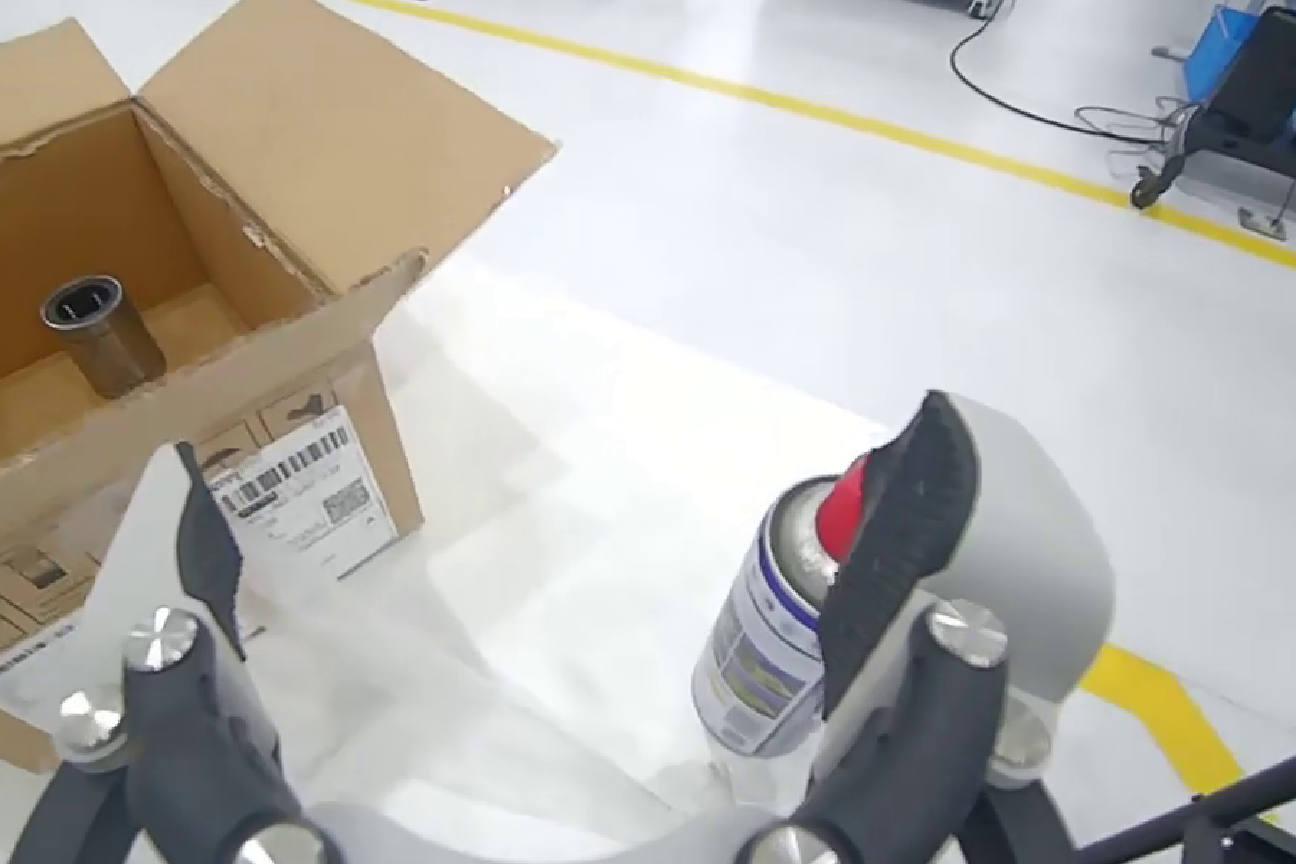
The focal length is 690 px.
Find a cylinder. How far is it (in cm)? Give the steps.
Pixel: (101, 336)
Endpoints: (71, 356), (138, 314)
Span in pixels = √((138 - 71)² + (356 - 314)²) = 79 px
Real span ≈ 4.8 cm
Distance = focal length · real span / span in pixels = 690 · 4.8 / 79 = 41.9 cm
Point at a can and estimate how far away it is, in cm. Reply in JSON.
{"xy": [765, 637], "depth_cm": 25.6}
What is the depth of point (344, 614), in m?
0.392
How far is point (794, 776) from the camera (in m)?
0.332
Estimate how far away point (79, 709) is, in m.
0.078
